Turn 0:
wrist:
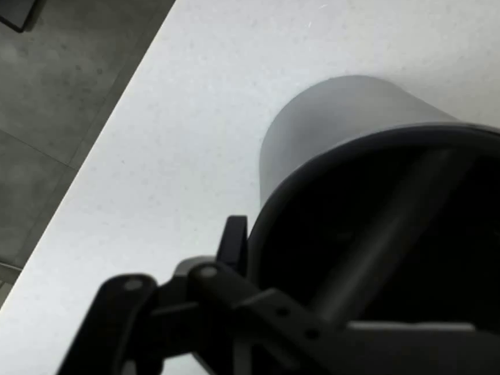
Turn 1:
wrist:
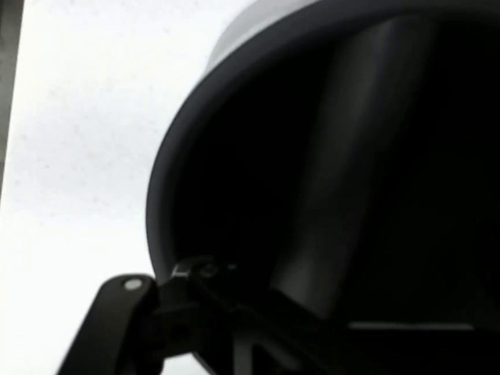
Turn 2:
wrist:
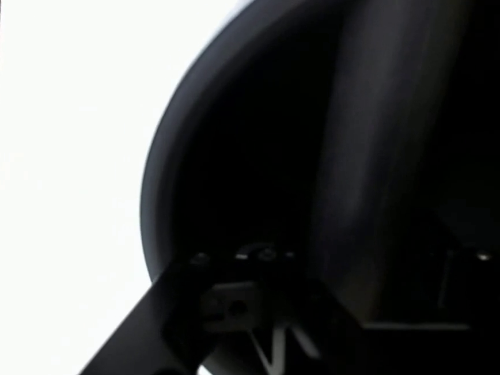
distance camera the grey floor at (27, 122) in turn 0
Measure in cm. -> 127.5
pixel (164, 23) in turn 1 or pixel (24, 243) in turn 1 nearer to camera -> pixel (164, 23) in turn 1
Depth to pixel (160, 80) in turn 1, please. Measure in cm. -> 27.5
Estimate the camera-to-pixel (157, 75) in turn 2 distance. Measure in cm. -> 25.5
